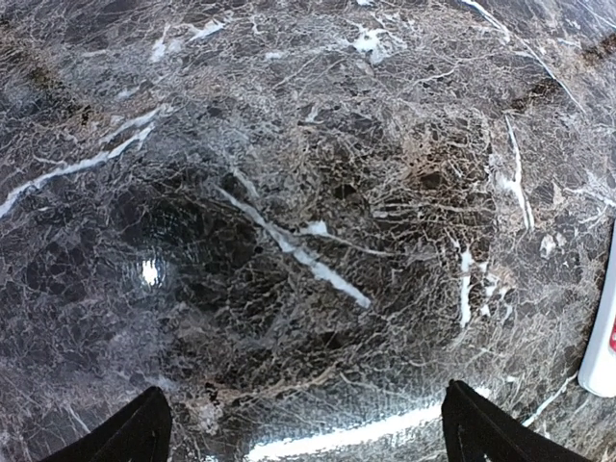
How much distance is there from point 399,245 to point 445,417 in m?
0.082

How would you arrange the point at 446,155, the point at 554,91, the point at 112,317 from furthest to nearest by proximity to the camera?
the point at 554,91, the point at 446,155, the point at 112,317

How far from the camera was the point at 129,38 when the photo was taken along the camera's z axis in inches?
5.83

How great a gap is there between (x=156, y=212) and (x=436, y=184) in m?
0.136

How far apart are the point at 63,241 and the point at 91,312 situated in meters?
0.038

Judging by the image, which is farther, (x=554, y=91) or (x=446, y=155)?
(x=554, y=91)

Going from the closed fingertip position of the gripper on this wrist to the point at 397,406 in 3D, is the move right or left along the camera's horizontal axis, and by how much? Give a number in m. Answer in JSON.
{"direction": "right", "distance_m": 0.045}

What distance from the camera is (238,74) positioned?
15.2 cm

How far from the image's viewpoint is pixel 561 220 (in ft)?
0.546

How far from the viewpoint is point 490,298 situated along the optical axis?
0.503 feet

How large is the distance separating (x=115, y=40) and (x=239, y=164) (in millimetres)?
111

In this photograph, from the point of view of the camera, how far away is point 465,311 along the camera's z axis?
151 mm

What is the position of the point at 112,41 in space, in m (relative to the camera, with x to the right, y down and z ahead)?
(-0.108, -0.109, 0.147)

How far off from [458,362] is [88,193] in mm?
202

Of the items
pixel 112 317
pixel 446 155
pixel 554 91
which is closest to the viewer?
pixel 112 317

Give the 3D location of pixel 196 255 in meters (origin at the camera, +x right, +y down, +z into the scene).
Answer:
(-0.045, 0.010, 0.139)

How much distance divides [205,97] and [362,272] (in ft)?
0.369

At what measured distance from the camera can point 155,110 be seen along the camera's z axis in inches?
5.70

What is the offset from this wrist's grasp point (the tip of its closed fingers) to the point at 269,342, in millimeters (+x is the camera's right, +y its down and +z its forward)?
(-16, -6, 46)

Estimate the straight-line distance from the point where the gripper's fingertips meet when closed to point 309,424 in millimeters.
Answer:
55

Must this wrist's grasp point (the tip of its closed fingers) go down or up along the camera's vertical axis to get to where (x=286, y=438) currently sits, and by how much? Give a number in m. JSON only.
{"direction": "down", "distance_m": 0.042}

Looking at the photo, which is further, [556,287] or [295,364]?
[556,287]

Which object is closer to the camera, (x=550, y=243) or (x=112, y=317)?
(x=112, y=317)

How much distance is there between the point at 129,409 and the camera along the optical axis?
74mm

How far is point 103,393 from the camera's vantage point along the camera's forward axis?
0.125 metres

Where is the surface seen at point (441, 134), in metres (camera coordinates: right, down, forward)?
(0.076, -0.053, 0.161)

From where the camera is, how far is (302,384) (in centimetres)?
13.7
